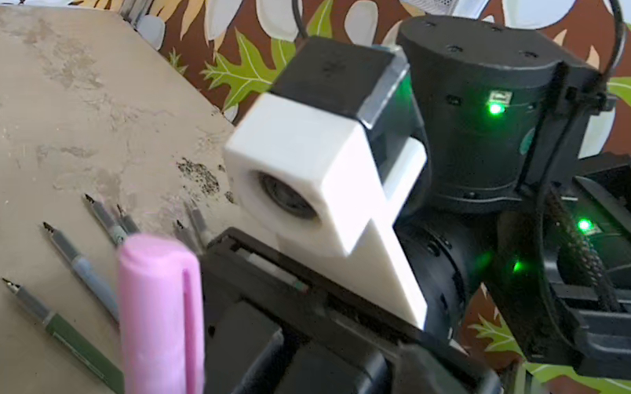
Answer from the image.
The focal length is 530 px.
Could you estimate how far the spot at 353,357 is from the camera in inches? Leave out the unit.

7

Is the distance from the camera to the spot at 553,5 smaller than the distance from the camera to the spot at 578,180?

No.

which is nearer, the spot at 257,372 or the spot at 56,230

spot at 257,372

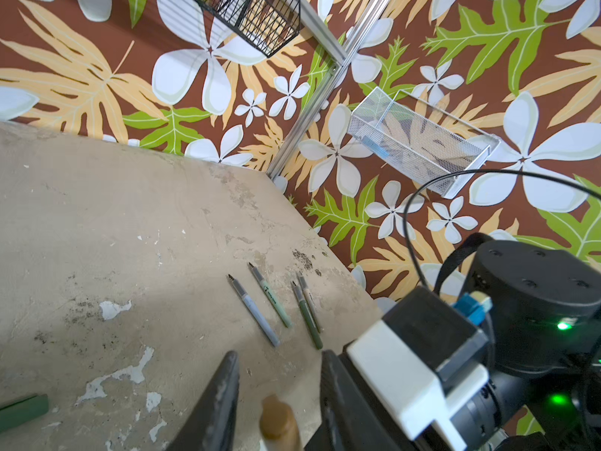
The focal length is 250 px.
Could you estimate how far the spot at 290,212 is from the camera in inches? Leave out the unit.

29

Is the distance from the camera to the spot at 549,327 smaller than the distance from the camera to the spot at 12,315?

Yes.

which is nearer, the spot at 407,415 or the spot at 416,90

spot at 407,415

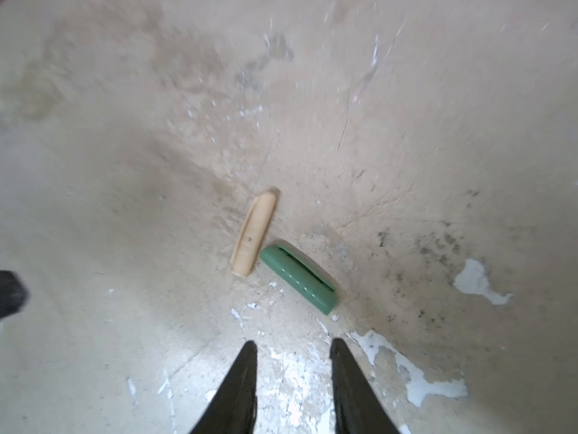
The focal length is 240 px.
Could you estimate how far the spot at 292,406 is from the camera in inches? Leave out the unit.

6

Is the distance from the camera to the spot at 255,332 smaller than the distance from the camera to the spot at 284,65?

Yes.

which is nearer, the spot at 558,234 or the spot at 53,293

spot at 558,234

